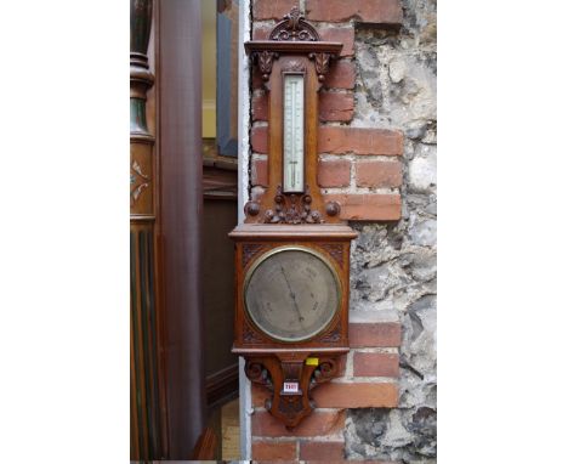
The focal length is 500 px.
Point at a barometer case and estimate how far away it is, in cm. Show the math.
Location: (291, 233)
Edges: (291, 426), (295, 7)
Size in the image = √((295 − 291)² + (426 − 7)²) = 419 px
Real size ≈ 97.4 cm
Distance = focal length × real size / size in the image = 500 × 97.4 / 419 = 116.2 cm
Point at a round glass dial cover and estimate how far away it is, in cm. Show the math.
Location: (291, 293)
Edges: (244, 293), (339, 294)
Size in the image = √((339 − 244)² + (294 − 293)²) = 95 px
Real size ≈ 21.9 cm
Distance = focal length × real size / size in the image = 500 × 21.9 / 95 = 115.3 cm
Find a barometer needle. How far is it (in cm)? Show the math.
Location: (291, 295)
Edges: (280, 265), (302, 327)
Size in the image = √((302 − 280)² + (327 − 265)²) = 66 px
Real size ≈ 15.2 cm
Distance = focal length × real size / size in the image = 500 × 15.2 / 66 = 115.2 cm
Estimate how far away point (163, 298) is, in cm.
127.4
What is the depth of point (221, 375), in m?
1.39
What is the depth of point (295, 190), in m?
1.17
